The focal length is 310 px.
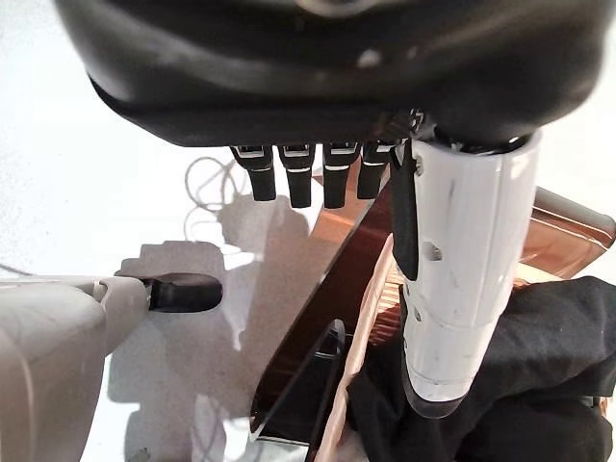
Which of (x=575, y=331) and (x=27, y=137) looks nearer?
(x=575, y=331)

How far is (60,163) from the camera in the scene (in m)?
0.482

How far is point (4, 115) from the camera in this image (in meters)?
0.469

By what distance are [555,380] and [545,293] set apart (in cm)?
5.8

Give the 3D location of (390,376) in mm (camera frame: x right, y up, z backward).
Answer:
(46, -92, -190)

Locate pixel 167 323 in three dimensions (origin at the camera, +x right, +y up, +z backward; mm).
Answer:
(-240, -157, -506)

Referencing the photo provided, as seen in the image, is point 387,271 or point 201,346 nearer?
point 387,271

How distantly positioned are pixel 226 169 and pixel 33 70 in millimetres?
326

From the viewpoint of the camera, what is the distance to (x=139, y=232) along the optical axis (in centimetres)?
50.5

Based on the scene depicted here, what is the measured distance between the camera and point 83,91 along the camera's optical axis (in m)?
0.503

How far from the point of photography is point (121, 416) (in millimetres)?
468

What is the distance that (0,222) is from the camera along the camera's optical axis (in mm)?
449

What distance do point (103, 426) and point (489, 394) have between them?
53.6cm

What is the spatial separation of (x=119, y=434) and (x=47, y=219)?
339 millimetres

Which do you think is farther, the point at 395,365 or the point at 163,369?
the point at 163,369

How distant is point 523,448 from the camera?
0.214m

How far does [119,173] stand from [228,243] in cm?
20.5

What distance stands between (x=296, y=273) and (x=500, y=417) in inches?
15.84

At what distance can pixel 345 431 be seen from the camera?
0.653ft

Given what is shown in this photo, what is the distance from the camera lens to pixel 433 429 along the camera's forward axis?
0.585 feet

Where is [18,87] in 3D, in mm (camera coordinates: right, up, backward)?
(-460, 217, -478)
